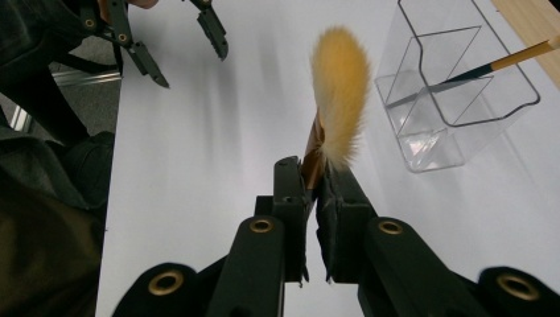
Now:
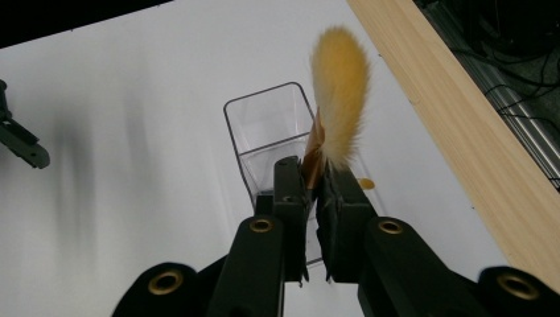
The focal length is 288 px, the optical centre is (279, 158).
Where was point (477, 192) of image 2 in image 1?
out of view
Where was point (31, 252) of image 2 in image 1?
[179, 133]
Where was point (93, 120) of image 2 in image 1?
[230, 39]
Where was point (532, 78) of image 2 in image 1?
out of view
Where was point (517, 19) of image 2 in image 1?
out of view
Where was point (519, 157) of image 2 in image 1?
out of view
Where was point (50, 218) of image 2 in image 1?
[195, 109]
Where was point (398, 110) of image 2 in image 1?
hidden
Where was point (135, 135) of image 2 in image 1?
[269, 53]
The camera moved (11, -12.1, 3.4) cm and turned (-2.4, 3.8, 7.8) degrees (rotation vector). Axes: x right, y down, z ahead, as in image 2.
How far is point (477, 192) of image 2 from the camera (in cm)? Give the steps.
In image 1: out of view, so can't triangulate
Depth by eye ≈ 30.3 cm
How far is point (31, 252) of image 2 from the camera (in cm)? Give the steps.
In image 1: (179, 133)
Lens distortion: small
With the camera's turn undone = (179, 133) rotated by (2.4, -3.8, -7.8) degrees = (153, 136)
Shift in x = 153 - 31 = 122 px
Pixels from centre = 153 - 279 = -126 px
Depth = (focal length × move right - pixels from centre × move ahead) / shift = (288 × 11 - (-126) × 3.4) / 122 = (3168 - (-428.4)) / 122 = 3596.4 / 122 = 29.5 cm
